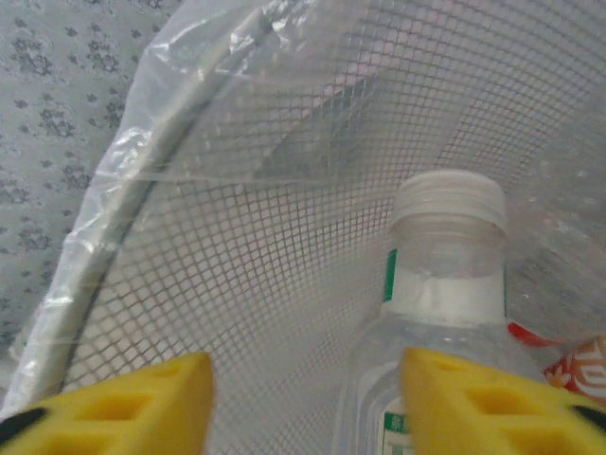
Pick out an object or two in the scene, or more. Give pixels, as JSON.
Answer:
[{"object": "white cap", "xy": [450, 199]}]

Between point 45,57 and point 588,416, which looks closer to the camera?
point 588,416

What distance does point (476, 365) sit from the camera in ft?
0.26

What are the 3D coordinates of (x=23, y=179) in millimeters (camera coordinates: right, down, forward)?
(-400, -69, 521)

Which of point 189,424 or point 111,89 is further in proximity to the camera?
point 111,89

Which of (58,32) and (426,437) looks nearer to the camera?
(426,437)

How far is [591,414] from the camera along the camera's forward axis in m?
0.06

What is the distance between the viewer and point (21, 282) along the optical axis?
0.58 m

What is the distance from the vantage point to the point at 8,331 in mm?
600

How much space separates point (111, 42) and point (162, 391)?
60.0 cm

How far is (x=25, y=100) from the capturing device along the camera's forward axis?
1.587 feet

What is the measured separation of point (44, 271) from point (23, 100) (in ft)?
0.90

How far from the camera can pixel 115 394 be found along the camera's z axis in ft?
0.23

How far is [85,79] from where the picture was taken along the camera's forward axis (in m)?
0.52

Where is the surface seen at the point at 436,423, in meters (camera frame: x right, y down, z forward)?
(0.025, 0.037, 0.069)

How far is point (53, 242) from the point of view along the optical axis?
1.937 feet

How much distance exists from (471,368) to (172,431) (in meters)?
0.06

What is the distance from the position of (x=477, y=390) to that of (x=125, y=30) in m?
0.63
